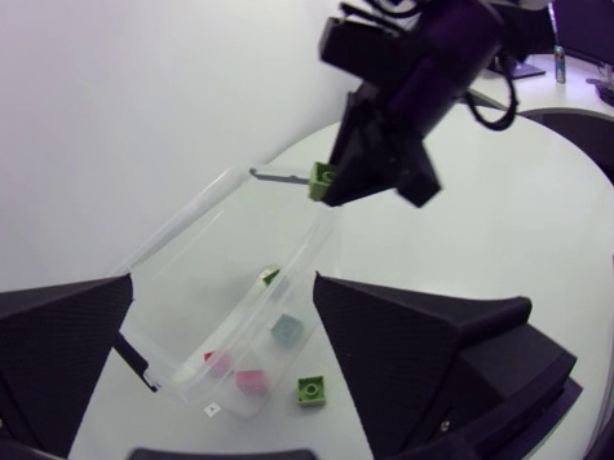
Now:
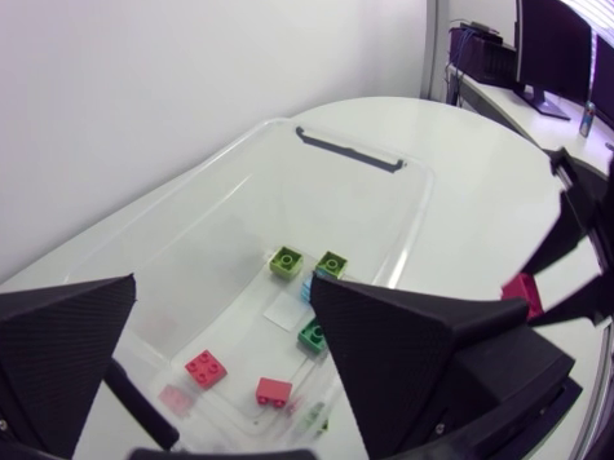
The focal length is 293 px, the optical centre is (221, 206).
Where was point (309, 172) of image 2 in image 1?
[268, 200]
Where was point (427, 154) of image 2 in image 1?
hidden
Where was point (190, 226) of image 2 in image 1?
[179, 254]
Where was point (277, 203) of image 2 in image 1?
[251, 230]
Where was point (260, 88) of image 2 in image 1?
[237, 138]
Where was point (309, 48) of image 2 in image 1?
[275, 92]
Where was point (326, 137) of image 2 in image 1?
[273, 170]
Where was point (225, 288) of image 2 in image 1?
[219, 303]
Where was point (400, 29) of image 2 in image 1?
hidden
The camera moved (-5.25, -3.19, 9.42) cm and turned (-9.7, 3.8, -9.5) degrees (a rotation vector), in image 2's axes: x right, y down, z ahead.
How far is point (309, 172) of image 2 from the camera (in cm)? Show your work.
In image 1: (268, 200)
Lens distortion: small
Without the rotation = (268, 200) rotated by (9.7, -3.8, 9.5) degrees = (253, 157)
Shift in x = 253 - 309 = -56 px
Pixels from centre = 253 - 221 = 32 px
Depth = (focal length * move right - pixels from centre * move ahead) / shift = (293 * (-5.25) - 32 * 9.42) / (-56) = (-1538.25 - 301.44) / (-56) = -1839.69 / (-56) = 32.9 cm
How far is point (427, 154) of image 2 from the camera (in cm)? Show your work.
In image 1: hidden, so can't triangulate
Depth by eye: about 49.9 cm
